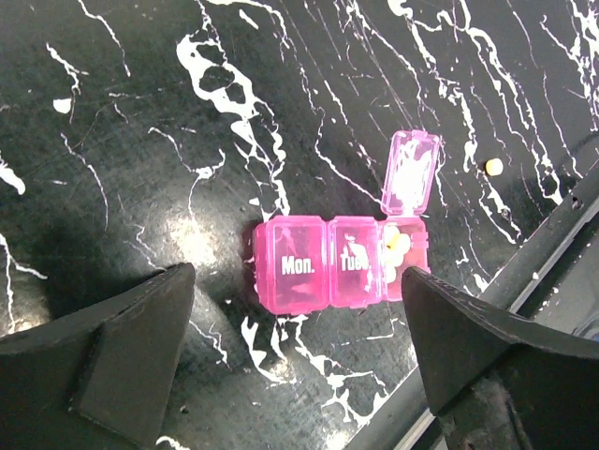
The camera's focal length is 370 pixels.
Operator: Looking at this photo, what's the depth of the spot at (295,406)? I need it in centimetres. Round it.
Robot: 17 centimeters
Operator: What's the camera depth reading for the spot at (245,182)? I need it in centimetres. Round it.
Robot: 17 centimeters
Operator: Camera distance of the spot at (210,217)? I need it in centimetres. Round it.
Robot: 16 centimeters
